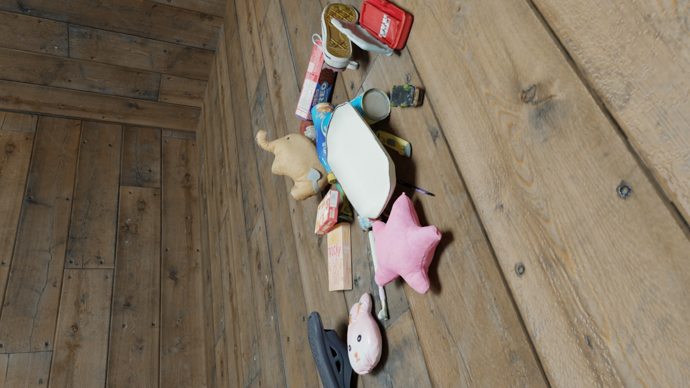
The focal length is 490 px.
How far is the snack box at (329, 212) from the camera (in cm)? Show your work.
Edge pixels: (331, 189), (324, 234)
True size parallel to the image plane ≈ 11.0 cm
Apparent size = √((331 − 324)² + (234 − 189)²) = 46 px
Distance = focal length × true size / apparent size = 490 × 11.0 / 46 = 117.2 cm
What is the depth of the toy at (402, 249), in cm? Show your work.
Edge pixels: (407, 196), (408, 285)
True size parallel to the image plane ≈ 15.7 cm
Apparent size = √((408 − 407)² + (285 − 196)²) = 89 px
Distance = focal length × true size / apparent size = 490 × 15.7 / 89 = 86.4 cm
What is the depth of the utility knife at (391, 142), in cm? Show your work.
Edge pixels: (375, 134), (412, 151)
True size parallel to the image plane ≈ 8.2 cm
Apparent size = √((412 − 375)² + (151 − 134)²) = 41 px
Distance = focal length × true size / apparent size = 490 × 8.2 / 41 = 98.0 cm
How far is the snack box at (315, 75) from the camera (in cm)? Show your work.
Edge pixels: (319, 44), (299, 118)
True size parallel to the image plane ≈ 20.0 cm
Apparent size = √((319 − 299)² + (118 − 44)²) = 77 px
Distance = focal length × true size / apparent size = 490 × 20.0 / 77 = 127.3 cm
